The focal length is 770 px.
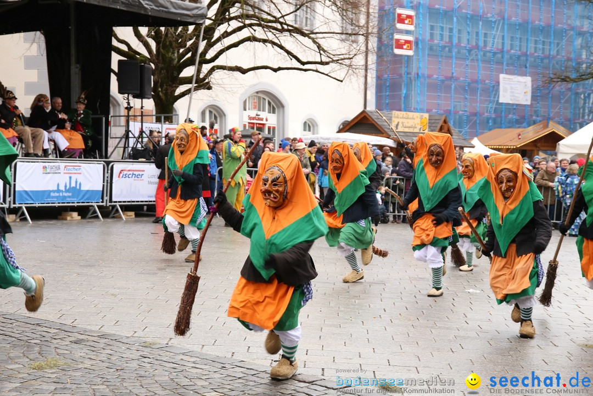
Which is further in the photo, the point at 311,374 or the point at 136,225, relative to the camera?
the point at 136,225

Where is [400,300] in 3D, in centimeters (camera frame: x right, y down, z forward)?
(119, 117, 879)

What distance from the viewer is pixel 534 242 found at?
7098 millimetres

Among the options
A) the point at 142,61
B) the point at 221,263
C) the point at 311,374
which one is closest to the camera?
the point at 311,374

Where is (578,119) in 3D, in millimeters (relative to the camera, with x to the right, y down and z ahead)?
(17690, -4944, 48125)

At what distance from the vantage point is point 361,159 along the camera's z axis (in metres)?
11.1

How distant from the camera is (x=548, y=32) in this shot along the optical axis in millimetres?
46625

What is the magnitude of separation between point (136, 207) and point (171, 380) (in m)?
13.4

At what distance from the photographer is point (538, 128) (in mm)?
37438

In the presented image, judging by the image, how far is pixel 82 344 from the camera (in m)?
6.15

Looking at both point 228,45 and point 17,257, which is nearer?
point 17,257

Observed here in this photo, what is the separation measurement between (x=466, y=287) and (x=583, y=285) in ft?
6.03

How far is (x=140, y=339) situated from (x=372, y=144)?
19965mm

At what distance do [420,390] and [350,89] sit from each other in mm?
30776

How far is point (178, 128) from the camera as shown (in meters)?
10.5

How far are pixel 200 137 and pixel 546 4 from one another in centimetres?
4073

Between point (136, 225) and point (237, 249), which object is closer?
point (237, 249)

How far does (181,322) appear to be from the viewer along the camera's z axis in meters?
5.41

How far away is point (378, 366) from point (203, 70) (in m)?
22.8

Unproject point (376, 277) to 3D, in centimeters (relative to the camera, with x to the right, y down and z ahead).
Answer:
(110, 110, 1059)

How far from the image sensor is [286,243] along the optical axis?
540cm

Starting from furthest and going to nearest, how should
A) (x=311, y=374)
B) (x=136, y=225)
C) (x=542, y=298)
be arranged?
1. (x=136, y=225)
2. (x=542, y=298)
3. (x=311, y=374)

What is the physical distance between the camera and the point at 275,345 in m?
5.51
